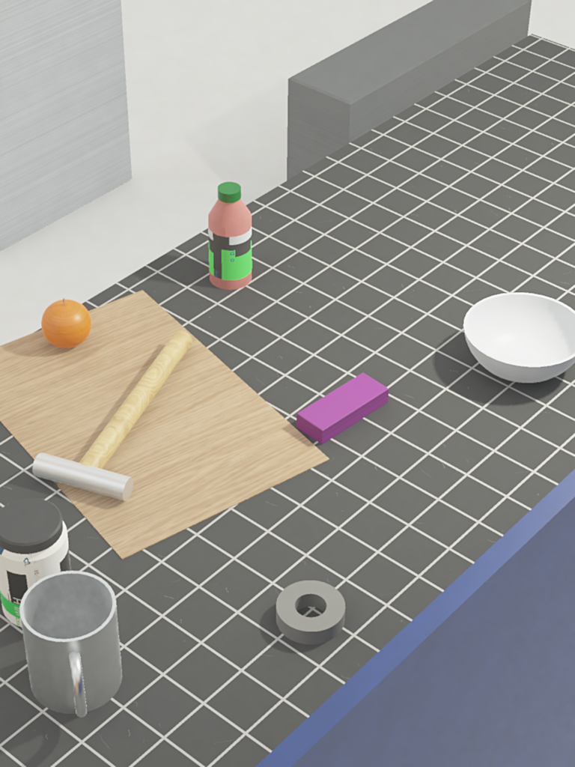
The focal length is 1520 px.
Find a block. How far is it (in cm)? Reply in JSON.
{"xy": [342, 408], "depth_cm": 175.6}
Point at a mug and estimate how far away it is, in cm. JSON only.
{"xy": [74, 661], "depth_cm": 137.1}
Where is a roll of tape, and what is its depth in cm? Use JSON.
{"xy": [310, 625], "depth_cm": 150.0}
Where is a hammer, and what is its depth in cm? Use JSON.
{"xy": [114, 432], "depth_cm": 171.5}
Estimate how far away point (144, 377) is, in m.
1.790
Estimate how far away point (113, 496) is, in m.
1.655
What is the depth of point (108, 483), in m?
1.650
